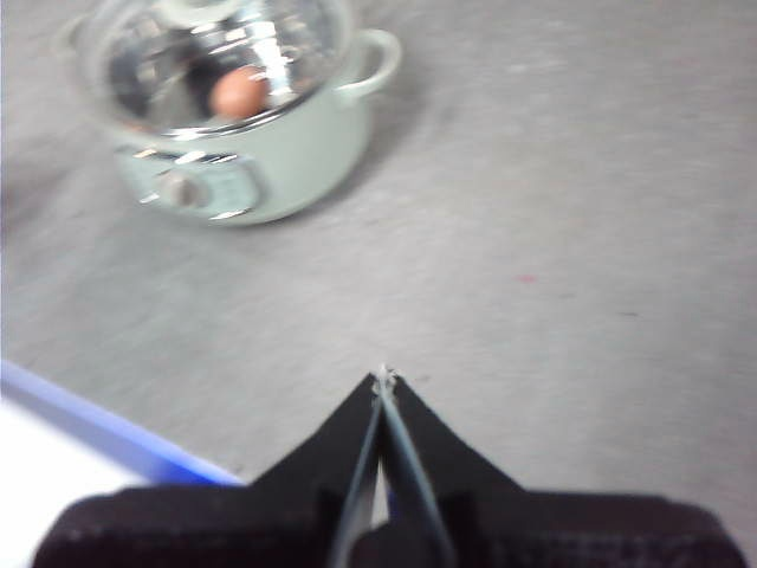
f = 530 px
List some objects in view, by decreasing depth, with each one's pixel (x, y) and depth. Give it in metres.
1. light green electric pot: [147, 70], 0.491 m
2. brown egg: [241, 92], 0.484 m

